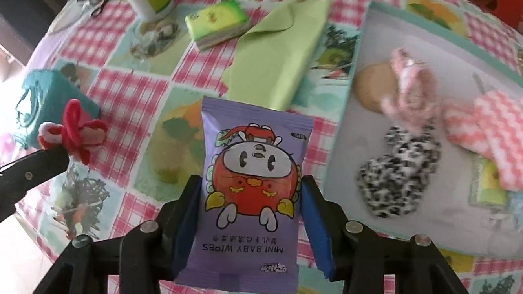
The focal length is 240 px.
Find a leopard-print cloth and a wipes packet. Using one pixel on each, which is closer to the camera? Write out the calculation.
Leopard-print cloth: pixel (393, 181), depth ~ 15.4 cm
Wipes packet: pixel (247, 231), depth ~ 9.5 cm
Compare the depths: 9.5 < 15.4
Closer to the camera: wipes packet
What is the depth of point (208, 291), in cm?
16.1
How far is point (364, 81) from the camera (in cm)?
19.9
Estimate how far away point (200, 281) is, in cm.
8.9
